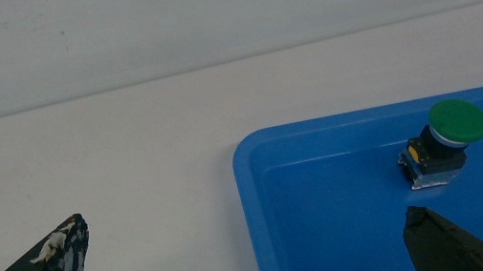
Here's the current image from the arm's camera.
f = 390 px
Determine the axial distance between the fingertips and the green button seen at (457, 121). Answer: 161 millimetres.
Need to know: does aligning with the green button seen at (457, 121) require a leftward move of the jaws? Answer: No.
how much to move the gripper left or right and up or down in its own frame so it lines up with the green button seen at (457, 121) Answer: 158 millimetres right / 54 millimetres down.
